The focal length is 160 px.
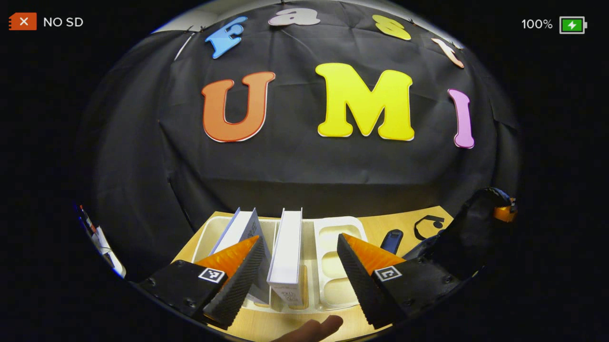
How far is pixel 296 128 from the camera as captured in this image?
47.6cm

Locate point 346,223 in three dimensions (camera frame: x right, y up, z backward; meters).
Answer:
(0.090, -0.118, -0.295)

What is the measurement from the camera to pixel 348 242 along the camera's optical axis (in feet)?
0.408

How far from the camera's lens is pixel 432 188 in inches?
20.38

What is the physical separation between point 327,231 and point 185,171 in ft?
2.185

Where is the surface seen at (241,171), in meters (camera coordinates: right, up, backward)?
(-0.225, 0.013, -0.520)

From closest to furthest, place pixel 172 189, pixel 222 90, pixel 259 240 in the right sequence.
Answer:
pixel 259 240
pixel 222 90
pixel 172 189

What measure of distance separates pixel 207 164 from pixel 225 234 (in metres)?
0.447

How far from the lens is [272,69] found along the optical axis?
0.416 metres

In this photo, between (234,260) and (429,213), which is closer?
(234,260)

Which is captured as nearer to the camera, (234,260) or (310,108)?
(234,260)

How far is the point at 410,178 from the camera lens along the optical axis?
1.635 feet

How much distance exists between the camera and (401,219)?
520 mm

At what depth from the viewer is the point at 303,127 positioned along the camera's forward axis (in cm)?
47.5

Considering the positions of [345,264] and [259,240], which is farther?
[259,240]

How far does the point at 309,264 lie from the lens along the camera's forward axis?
0.359 meters

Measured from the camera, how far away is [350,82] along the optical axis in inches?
16.20

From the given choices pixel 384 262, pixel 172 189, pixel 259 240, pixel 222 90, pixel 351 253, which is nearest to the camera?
pixel 384 262

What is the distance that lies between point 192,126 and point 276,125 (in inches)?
14.24

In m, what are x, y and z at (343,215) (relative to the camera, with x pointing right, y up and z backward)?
(0.163, -0.188, -0.579)

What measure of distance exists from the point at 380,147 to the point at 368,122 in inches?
4.25

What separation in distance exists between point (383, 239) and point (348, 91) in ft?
1.936

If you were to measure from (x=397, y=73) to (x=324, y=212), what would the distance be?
69.2cm
